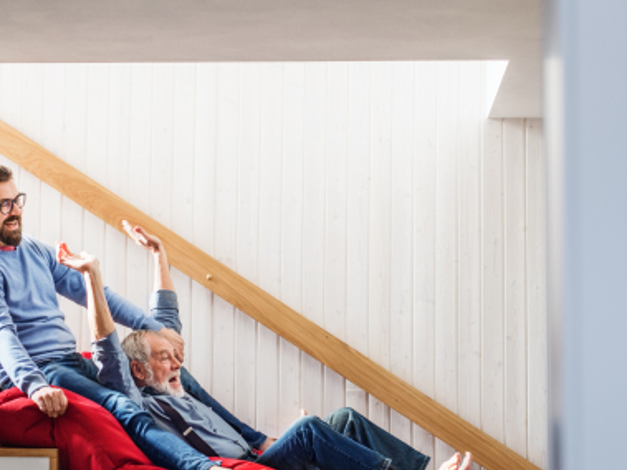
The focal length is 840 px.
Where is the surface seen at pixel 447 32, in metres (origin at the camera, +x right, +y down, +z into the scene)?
(0.37, -0.55, 2.30)

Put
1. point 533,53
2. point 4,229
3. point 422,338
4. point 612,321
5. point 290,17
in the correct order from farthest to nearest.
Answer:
1. point 422,338
2. point 4,229
3. point 533,53
4. point 290,17
5. point 612,321

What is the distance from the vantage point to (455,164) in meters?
3.68

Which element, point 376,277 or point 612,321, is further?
point 376,277

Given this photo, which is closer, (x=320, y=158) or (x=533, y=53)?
(x=533, y=53)

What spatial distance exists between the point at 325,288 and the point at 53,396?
4.40 ft

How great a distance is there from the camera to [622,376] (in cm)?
125

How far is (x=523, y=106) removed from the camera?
11.4 feet

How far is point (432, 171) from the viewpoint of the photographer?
3678 millimetres

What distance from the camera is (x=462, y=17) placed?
2.20 m

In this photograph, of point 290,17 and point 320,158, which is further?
point 320,158

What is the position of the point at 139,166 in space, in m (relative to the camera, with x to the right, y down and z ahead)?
(-0.77, -0.30, 3.71)

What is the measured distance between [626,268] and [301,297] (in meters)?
2.46

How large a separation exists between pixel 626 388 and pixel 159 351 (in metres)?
2.27

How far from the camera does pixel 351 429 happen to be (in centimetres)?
323

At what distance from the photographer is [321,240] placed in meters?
3.67

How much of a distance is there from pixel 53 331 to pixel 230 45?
4.37 ft

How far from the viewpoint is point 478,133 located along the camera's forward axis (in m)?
3.68

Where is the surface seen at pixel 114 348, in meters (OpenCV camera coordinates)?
(-0.71, 0.40, 2.97)

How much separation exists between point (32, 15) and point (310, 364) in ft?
6.47

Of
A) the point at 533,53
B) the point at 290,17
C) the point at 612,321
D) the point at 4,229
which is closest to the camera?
the point at 612,321

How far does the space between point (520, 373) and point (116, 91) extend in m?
2.16

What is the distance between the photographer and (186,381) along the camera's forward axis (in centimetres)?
340
